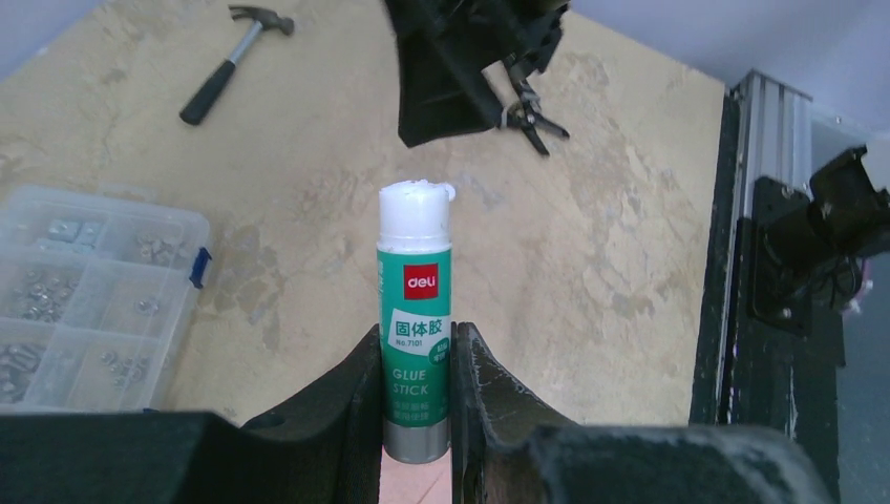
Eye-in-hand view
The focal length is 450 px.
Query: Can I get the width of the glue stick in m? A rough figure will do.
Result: 0.02 m.
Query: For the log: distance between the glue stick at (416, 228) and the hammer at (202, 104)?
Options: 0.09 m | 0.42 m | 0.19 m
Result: 0.42 m
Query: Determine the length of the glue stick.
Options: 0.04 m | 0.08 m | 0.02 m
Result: 0.08 m
